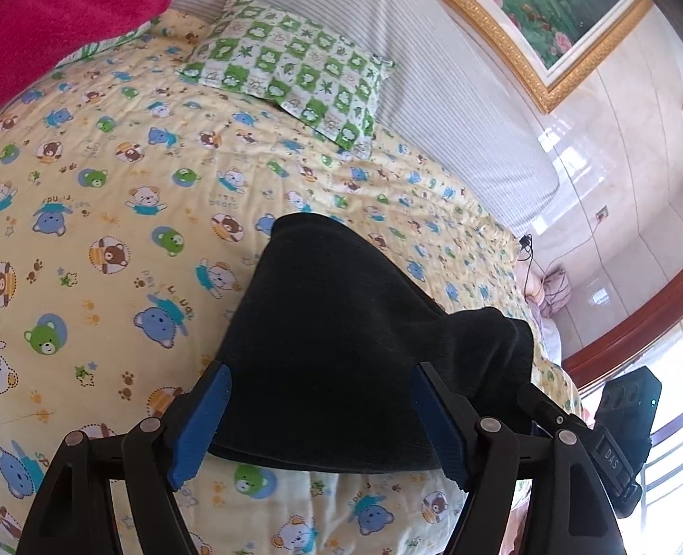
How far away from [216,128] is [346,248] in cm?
24.2

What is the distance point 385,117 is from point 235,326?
1.948ft

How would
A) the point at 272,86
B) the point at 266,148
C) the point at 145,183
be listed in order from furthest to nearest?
the point at 272,86 → the point at 266,148 → the point at 145,183

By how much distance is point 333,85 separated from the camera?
0.411 metres

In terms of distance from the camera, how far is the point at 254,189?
0.281m

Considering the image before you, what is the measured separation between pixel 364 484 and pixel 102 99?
1.509 ft

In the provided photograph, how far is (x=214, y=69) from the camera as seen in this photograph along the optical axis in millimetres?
331

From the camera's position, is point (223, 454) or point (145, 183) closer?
point (223, 454)

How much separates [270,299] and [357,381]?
6.2cm

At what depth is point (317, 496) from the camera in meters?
0.157

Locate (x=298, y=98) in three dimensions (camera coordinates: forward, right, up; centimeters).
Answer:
(40.4, -6.3, 28.7)

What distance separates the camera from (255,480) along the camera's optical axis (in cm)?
13.7

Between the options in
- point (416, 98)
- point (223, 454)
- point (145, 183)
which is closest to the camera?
point (223, 454)

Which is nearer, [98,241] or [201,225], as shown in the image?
[98,241]

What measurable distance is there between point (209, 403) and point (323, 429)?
65 mm

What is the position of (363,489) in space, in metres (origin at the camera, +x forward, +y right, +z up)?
(0.177, 0.019, -0.156)

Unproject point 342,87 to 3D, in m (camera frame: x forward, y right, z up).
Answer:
(0.421, 0.007, 0.321)

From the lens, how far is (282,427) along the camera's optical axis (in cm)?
12.4

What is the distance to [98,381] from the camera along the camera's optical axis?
0.108 metres

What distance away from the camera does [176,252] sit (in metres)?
0.188

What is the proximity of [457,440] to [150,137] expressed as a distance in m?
0.332

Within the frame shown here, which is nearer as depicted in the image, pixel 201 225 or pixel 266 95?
pixel 201 225

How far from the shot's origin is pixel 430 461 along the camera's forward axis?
14.4 centimetres
